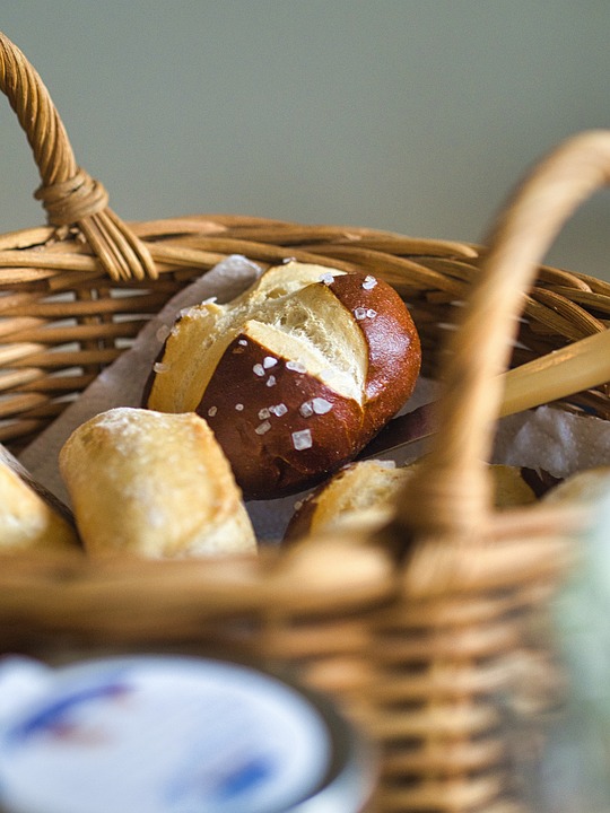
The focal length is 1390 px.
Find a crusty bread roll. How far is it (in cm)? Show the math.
Location: (292, 373)
Edges: (149, 407), (416, 332)
Size in pixels = sqrt((416 - 149)^2 + (407 - 332)^2) = 277 px
True size: about 8.0 cm
Depth = focal length * true size / size in pixels = 1390 * 8.0 / 277 = 40.1 cm
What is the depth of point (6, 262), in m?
0.44
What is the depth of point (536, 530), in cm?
27.2
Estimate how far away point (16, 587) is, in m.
0.27
